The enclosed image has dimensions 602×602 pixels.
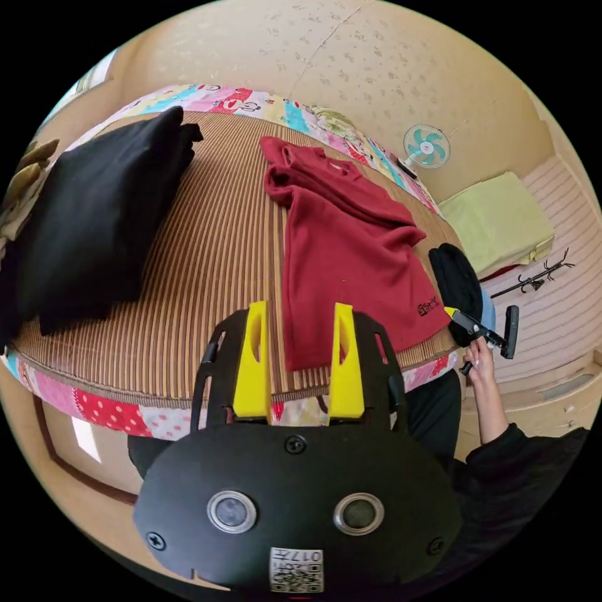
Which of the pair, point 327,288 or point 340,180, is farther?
point 340,180

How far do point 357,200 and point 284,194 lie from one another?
202 mm

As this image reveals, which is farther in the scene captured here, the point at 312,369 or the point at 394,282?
the point at 394,282

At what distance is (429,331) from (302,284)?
1.143 feet

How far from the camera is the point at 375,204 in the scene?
0.428m

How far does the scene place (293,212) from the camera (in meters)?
0.284

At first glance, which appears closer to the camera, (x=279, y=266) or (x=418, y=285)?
(x=279, y=266)

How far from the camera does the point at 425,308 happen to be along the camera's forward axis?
0.385 meters

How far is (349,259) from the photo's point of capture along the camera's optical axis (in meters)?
0.329

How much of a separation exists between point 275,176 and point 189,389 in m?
0.405

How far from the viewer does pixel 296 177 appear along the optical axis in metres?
0.318

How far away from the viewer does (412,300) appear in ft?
1.246

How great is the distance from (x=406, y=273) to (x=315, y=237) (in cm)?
24.3

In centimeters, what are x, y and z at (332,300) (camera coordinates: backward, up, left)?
(-28.0, 1.0, -4.6)

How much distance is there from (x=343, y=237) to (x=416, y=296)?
0.240 meters

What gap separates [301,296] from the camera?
0.843 ft

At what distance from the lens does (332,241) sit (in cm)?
32.1

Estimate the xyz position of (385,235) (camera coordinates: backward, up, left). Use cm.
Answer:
(-39.5, 17.8, -20.5)

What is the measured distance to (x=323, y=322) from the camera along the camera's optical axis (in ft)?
0.846

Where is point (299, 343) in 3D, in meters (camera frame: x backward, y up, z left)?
(-0.233, -0.048, 0.005)

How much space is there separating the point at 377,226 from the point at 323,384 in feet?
1.351
